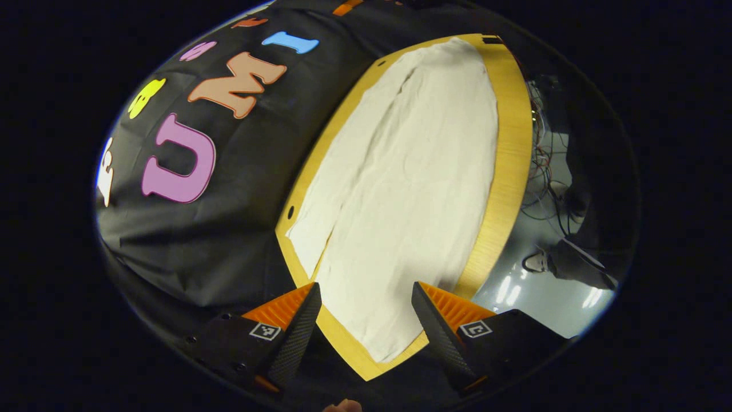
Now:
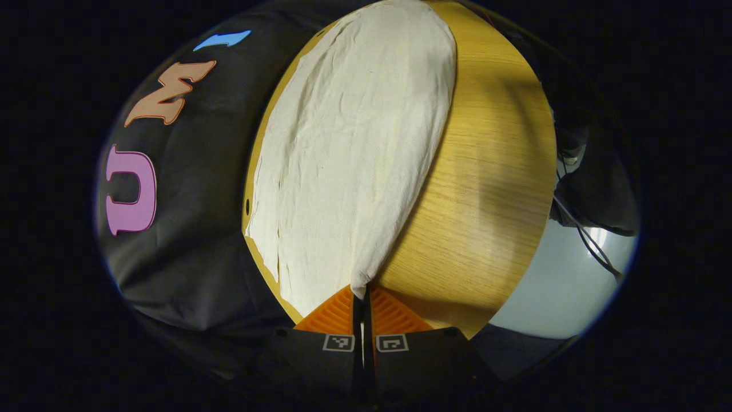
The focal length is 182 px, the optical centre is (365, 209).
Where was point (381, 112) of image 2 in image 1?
[431, 177]
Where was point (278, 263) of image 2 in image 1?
[318, 262]
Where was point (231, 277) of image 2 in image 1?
[253, 267]
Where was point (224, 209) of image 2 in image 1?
[267, 207]
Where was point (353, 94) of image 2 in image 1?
[414, 155]
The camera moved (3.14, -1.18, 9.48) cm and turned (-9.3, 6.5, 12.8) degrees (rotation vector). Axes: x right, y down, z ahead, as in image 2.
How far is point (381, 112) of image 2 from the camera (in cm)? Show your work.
Match in image 1: (431, 177)
Lens distortion: too large to triangulate
Depth by eye ≈ 12.4 cm
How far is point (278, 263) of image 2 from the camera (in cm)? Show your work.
Match in image 1: (318, 262)
Lens distortion: too large to triangulate
Depth by eye ≈ 28.0 cm
